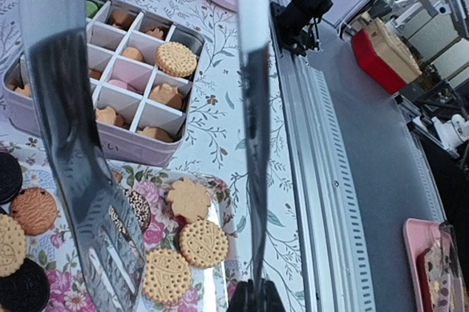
If every pixel's y were replaced by height minus y, which side would the golden round biscuit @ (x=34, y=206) land on, left or right? Format: JSON
=> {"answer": "left"}
If this photo were flipped top-to-bottom, on which side of centre would the golden round biscuit be: right or left? Format: JSON
=> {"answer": "left"}
